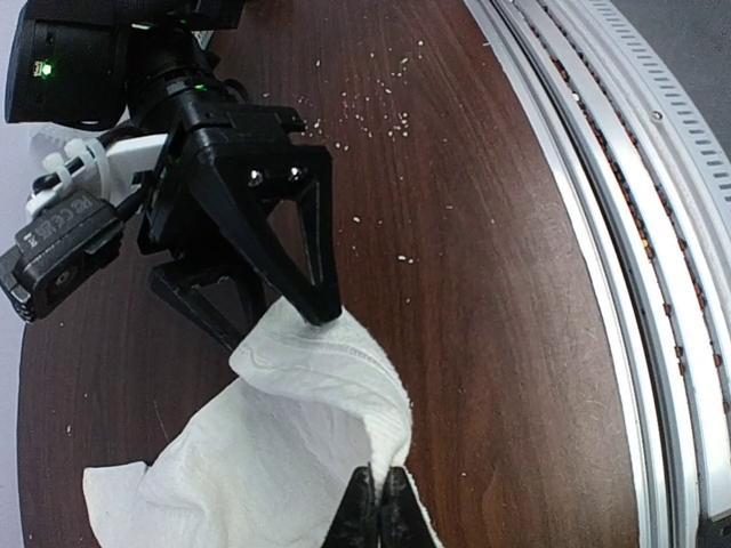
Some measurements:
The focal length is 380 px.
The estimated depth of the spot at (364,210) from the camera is 0.294 metres.
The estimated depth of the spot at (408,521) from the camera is 0.066 metres.
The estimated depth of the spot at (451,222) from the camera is 0.271 metres.
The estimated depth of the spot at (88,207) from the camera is 0.121 metres.
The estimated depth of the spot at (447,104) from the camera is 0.310 metres.
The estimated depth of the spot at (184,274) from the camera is 0.188 metres.
